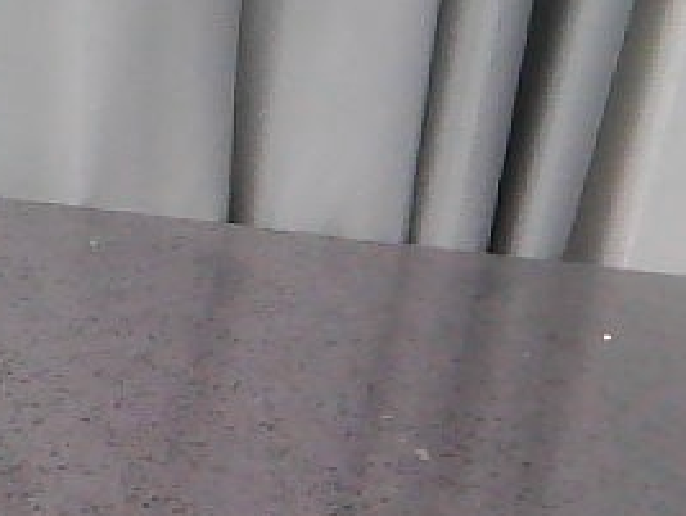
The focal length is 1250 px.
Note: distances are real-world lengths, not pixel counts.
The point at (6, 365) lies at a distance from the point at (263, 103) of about 11.5 in.
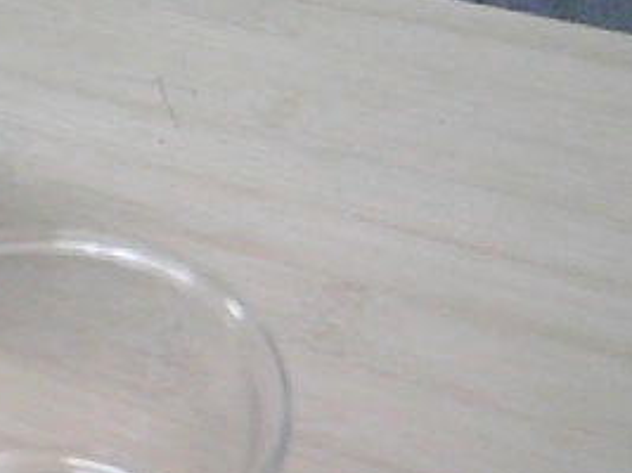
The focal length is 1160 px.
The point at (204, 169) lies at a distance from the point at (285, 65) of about 1.9 in.
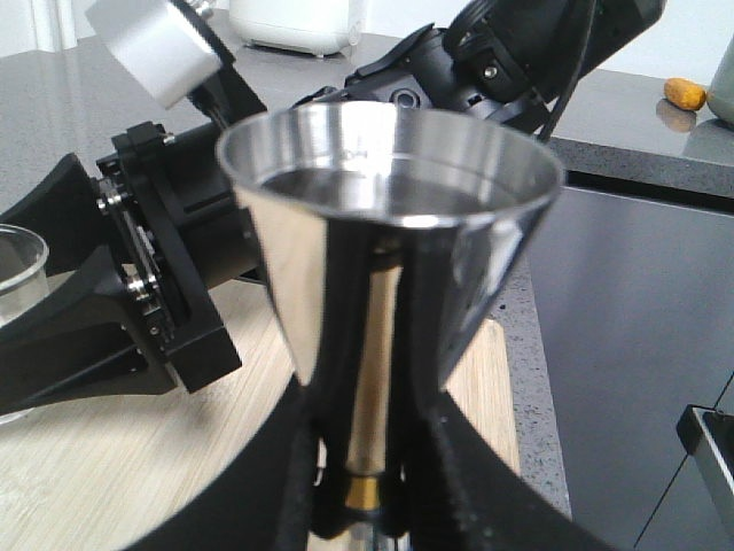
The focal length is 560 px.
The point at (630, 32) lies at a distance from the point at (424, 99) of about 3.5 in.
